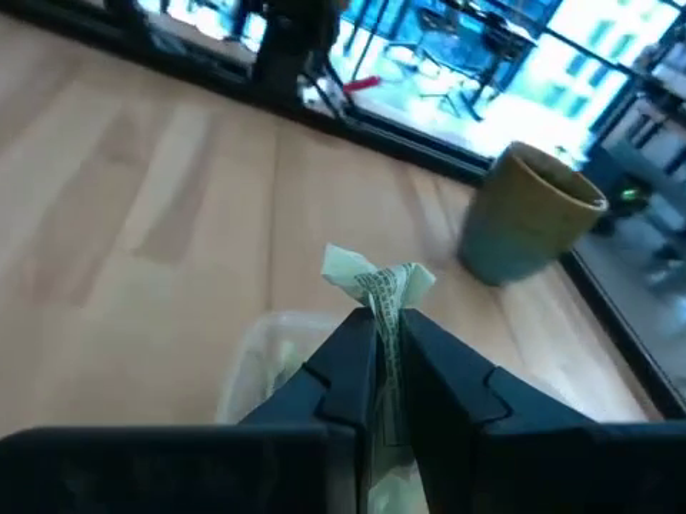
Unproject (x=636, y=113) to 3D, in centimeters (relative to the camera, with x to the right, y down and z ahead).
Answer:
(230.0, -112.4, 357.2)

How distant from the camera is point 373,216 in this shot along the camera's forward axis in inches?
17.53

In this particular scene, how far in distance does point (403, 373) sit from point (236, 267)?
23.4cm

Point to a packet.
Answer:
(376,280)

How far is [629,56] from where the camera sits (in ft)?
12.308

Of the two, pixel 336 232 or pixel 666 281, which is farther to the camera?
pixel 666 281

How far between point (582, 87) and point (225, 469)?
4.704 m

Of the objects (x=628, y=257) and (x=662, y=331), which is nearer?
(x=662, y=331)

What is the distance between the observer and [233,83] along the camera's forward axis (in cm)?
50.8

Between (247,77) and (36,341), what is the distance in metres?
0.386

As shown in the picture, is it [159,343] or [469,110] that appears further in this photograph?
[469,110]

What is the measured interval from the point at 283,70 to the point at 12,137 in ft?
0.904

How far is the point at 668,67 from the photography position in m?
3.605

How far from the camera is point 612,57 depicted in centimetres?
383.9

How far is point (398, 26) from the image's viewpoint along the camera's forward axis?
395.1cm

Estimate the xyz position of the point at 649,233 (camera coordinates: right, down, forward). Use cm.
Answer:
(225.8, -17.3, 336.7)

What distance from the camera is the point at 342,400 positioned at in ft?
0.213

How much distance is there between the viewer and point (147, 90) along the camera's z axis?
1.476ft
